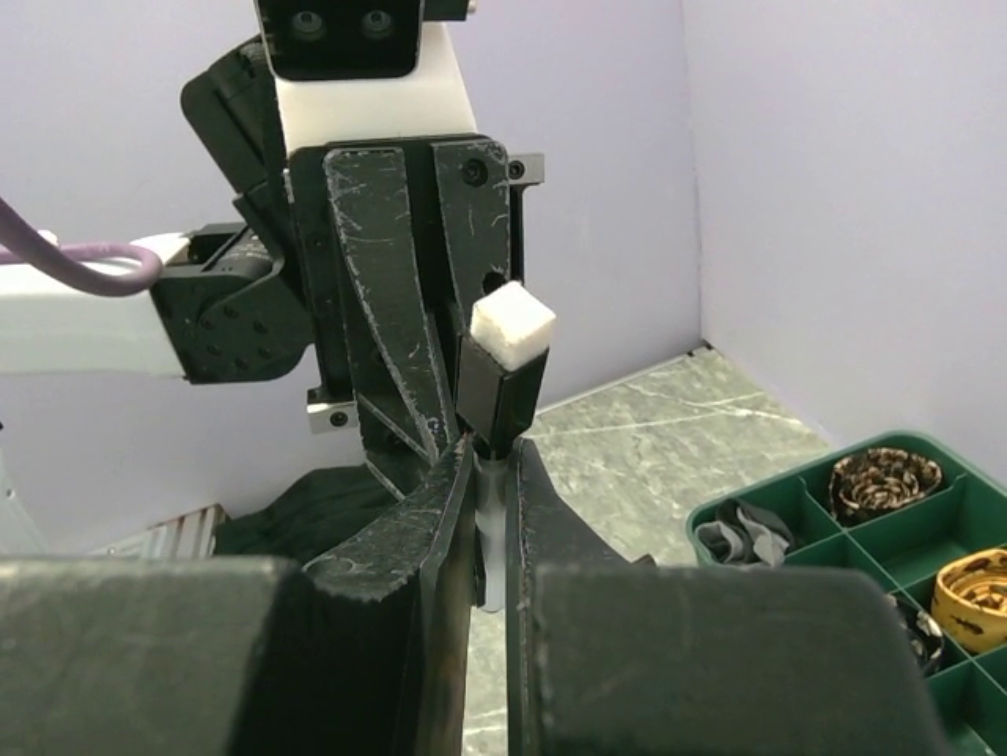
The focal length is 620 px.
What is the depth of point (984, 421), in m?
0.484
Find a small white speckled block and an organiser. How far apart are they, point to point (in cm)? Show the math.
Small white speckled block: at (512, 323), depth ≈ 10.3 cm
Organiser: at (900, 547), depth ≈ 52.6 cm
Difference across the image ≈ 36.7 cm
Depth difference = 52.6 − 10.3 = 42.3 cm
Total distance = √(difference across the image² + depth difference²) = √(36.7² + 42.3²) = 56.0 cm
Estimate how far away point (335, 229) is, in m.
0.173
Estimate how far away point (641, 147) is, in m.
0.745
